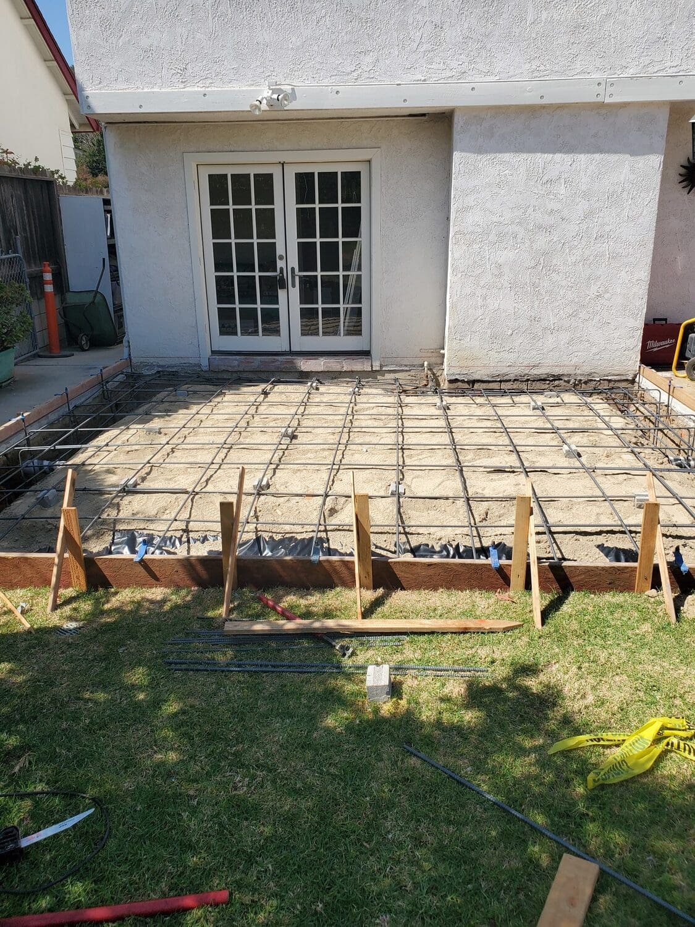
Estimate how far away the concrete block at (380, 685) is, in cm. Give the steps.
Opposite edges: (378, 665), (378, 702)
Actual span ≈ 17.2 cm
Span in pixels = 702 − 665 = 37 px
Focal length ≈ 750 px
Distance = focal length × actual span ÷ span in pixels = 750 × 17.2 ÷ 37 = 348.6 cm
